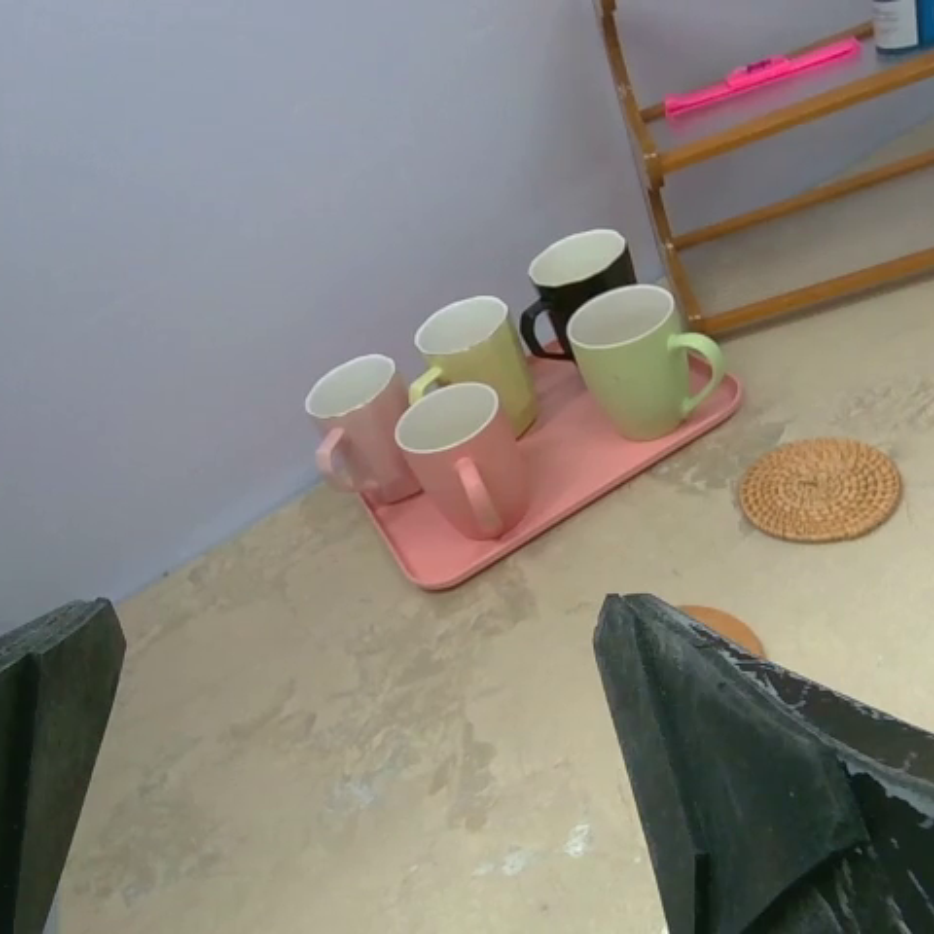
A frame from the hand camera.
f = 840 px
Does a band rising from the image's bottom edge touch the woven disc at pixel (820, 491) before it touches the cup at pixel (631, 345)?
(A) no
(B) yes
Answer: B
Swiping on a touchscreen showing this image from the woven disc at pixel (820, 491) straight over to the cup at pixel (631, 345), would the swipe go left or right?
(A) left
(B) right
Answer: A
A curtain drawn across the picture starting from the right side would cover which first, the woven disc at pixel (820, 491) or the cup at pixel (631, 345)?
(A) the cup
(B) the woven disc
Answer: B
